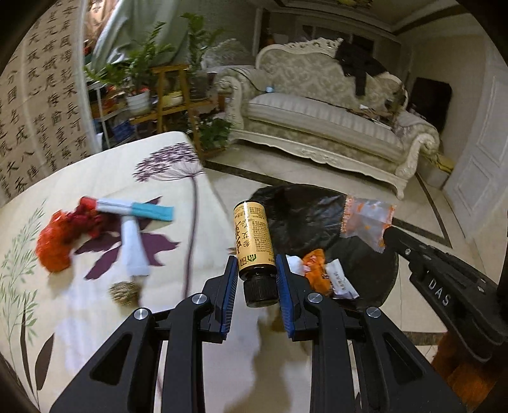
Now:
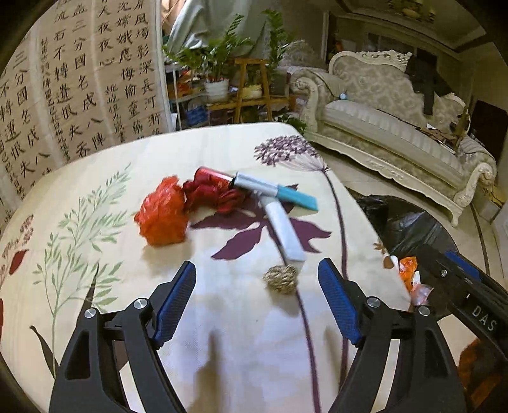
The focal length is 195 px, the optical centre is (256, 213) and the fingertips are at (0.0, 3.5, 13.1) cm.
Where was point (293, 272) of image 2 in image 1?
[129, 287]
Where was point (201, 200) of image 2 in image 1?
[78, 229]
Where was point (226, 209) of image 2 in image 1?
[95, 234]
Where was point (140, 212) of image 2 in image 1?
[37, 247]
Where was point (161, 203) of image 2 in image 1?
[45, 238]
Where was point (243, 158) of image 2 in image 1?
[123, 178]
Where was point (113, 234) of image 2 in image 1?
[32, 267]
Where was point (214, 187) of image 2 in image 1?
[85, 216]
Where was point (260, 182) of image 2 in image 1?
[116, 204]
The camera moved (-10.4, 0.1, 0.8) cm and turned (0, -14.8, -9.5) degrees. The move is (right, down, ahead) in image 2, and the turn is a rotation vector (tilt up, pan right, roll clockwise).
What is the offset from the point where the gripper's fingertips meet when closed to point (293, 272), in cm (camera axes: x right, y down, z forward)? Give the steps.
Same point in image 1: (129, 287)
Lens distortion: too large to triangulate
Depth ≈ 14.1 cm
Right of the camera ≈ 2.8 cm
Down from the camera ≈ 4.5 cm
From the fingertips = (right, down, depth) − fingertips = (2.8, 4.5, 14.1) − (0.0, 3.5, 13.1) = (2.8, 1.0, 1.0) cm
If I closed now, would that point be between the fingertips? maybe
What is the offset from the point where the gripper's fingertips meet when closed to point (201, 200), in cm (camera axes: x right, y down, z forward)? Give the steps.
Same point in image 1: (78, 229)
Lens distortion: too large to triangulate
Depth ≈ 19.2 cm
Right of the camera ≈ -5.6 cm
Down from the camera ≈ -1.3 cm
From the fingertips = (right, down, depth) − fingertips = (-5.6, -1.3, 19.2) − (0.0, 3.5, 13.1) = (-5.6, -4.8, 6.1) cm
If I closed now, would that point be between the fingertips? no
